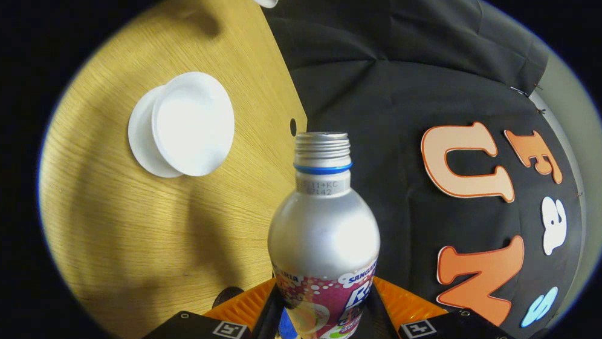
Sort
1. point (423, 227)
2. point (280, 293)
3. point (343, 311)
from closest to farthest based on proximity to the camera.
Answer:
point (343, 311), point (280, 293), point (423, 227)

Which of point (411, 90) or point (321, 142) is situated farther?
point (411, 90)

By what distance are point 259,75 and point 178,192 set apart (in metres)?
0.345

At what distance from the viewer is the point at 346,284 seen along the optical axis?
0.251ft

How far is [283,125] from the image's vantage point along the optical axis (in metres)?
0.449

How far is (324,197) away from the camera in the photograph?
8.5 centimetres

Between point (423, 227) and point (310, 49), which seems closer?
point (423, 227)

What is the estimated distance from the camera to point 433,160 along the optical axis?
1.480ft

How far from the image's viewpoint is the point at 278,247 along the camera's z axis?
0.277 feet

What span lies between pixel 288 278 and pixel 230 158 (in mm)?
208

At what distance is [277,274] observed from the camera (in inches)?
3.57

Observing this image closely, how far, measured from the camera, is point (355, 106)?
1.833ft

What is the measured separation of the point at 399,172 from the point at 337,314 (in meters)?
0.472

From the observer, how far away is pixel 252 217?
0.891 ft

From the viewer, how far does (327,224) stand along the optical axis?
79 mm

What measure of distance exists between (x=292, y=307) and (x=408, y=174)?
483mm

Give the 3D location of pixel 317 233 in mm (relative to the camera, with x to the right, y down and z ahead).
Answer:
(6, 31, 78)

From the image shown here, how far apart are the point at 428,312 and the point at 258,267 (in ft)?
0.803

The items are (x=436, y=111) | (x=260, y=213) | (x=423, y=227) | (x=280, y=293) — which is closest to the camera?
(x=280, y=293)

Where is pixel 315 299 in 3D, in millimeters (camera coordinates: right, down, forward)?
(5, 78, 80)

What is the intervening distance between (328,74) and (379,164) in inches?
14.19

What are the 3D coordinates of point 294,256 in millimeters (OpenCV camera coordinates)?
(-4, 44, 78)

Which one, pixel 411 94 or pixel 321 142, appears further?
pixel 411 94
